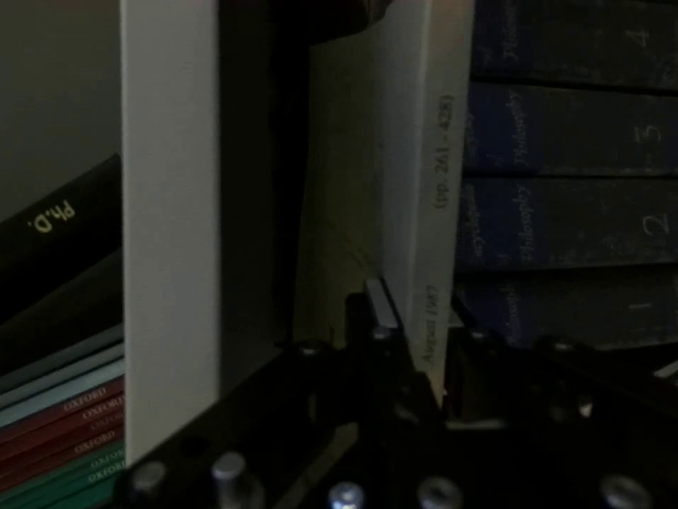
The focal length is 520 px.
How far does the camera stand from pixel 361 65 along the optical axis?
17.5 cm

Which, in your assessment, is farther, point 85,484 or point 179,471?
point 85,484

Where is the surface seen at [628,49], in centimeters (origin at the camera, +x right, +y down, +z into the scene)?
(15.1, -10.7, 27.7)

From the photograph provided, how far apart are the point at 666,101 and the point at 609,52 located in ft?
0.147

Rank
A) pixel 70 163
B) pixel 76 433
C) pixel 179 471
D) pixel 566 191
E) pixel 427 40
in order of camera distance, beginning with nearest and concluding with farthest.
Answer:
pixel 179 471, pixel 427 40, pixel 76 433, pixel 566 191, pixel 70 163

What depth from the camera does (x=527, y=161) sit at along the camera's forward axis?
10.03 inches

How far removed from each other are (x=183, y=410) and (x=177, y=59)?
93mm

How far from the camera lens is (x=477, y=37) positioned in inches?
9.60

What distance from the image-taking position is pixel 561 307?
26.5 centimetres

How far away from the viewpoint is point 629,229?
269 millimetres

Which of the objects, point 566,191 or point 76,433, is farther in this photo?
point 566,191

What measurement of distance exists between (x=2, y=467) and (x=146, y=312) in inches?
6.32

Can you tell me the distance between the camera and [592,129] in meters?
0.269

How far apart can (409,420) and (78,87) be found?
404mm

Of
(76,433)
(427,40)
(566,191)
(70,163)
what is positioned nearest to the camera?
(427,40)

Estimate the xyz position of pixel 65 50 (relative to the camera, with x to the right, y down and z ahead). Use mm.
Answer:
(-214, -159, 395)

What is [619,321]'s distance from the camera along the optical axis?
273 millimetres

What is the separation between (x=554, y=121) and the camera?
0.859 feet

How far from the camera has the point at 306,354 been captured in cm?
11.8

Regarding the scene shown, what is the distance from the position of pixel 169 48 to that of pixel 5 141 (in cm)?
32.1

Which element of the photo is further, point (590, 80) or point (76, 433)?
point (590, 80)

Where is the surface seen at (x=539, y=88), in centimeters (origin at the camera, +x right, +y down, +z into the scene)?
(9.9, -8.2, 26.0)

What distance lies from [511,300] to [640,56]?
0.488 feet
